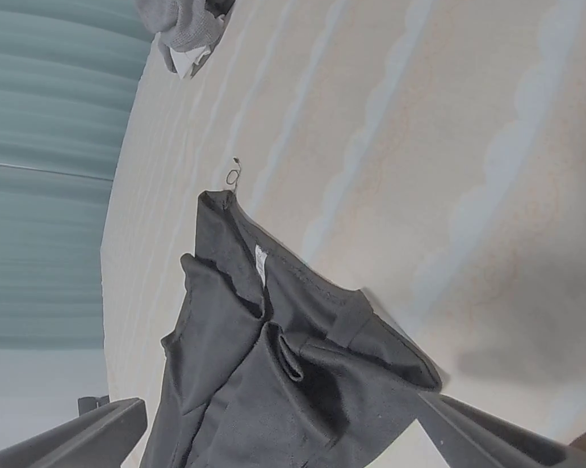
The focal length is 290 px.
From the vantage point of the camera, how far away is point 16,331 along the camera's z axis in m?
1.667

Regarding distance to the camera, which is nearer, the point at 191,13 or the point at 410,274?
the point at 410,274

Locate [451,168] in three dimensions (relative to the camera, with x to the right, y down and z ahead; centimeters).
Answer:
(6.9, -2.9, 11.9)

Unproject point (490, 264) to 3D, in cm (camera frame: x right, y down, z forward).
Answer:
(7.7, 1.1, 10.2)

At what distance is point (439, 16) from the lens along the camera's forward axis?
12.5 centimetres

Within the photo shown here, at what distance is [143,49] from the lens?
1.240 meters

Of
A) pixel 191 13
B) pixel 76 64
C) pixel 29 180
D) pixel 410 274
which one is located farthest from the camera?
pixel 29 180

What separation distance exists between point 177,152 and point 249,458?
41.2 centimetres

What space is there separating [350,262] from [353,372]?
0.057 meters

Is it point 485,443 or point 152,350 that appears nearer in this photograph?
point 485,443

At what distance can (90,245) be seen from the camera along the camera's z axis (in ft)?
5.543

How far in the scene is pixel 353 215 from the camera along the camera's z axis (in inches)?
6.26

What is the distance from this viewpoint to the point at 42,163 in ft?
4.143

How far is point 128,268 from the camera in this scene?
25.48 inches

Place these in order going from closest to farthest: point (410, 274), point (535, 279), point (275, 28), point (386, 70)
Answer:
point (535, 279) → point (410, 274) → point (386, 70) → point (275, 28)

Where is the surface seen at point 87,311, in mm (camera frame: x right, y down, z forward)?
(-1630, 593, 1960)

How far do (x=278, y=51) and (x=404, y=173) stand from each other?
18.0 centimetres

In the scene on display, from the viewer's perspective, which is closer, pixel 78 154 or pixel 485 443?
pixel 485 443

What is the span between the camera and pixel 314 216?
0.182 metres

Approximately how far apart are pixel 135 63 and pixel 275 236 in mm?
1563

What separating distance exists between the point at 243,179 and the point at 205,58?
263 mm

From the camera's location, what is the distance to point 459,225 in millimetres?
114

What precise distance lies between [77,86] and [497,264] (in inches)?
68.53
